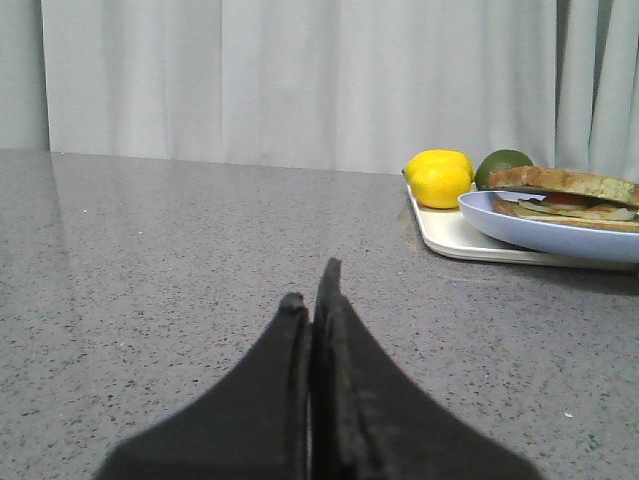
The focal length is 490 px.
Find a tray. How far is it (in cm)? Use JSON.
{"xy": [449, 235], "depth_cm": 51.0}
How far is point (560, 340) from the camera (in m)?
0.325
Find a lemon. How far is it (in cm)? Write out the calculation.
Pixel: (437, 182)
Edge pixels: (411, 179), (468, 191)
Size in pixels = √((468 − 411)² + (191 − 179)²) = 58 px
Actual size ≈ 6.8 cm
Distance from the camera = focal length × actual size / size in pixels = 490 × 6.8 / 58 = 57.4 cm
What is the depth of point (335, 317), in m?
0.105
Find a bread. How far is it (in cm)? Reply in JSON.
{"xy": [520, 179], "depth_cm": 45.6}
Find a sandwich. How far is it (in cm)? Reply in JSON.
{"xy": [586, 200], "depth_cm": 46.8}
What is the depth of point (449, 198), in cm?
57.8
